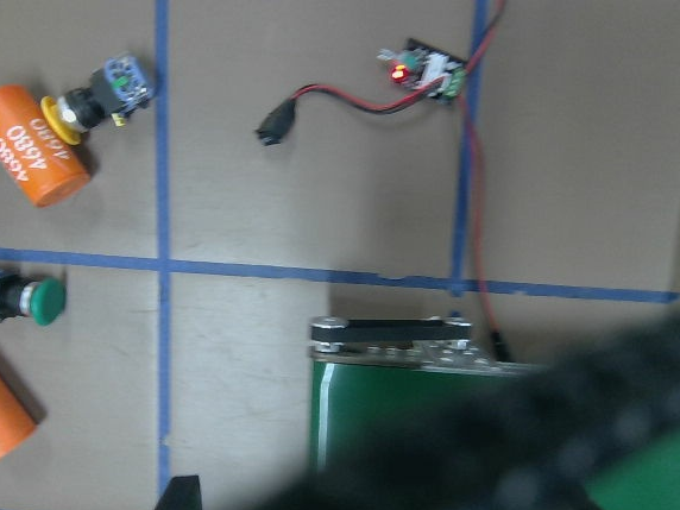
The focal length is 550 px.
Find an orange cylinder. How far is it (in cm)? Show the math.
Pixel: (39, 161)
Opposite edges: (2, 163), (49, 127)
Size in pixels = √((49 − 2)² + (163 − 127)²) = 59 px
Real size ≈ 4.2 cm
Depth = focal length × real size / size in pixels = 550 × 4.2 / 59 = 39.2 cm
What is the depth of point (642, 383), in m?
0.152
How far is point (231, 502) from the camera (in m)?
0.493
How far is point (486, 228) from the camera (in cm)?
44.5
